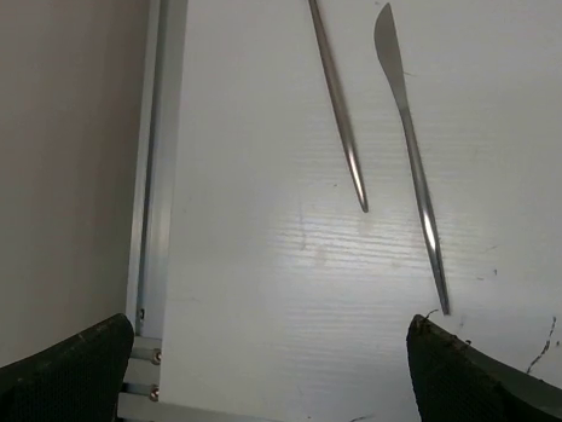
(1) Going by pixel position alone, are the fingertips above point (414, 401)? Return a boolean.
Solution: True
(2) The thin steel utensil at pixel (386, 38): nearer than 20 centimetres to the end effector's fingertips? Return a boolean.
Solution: False
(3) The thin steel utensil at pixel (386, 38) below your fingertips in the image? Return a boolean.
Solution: False
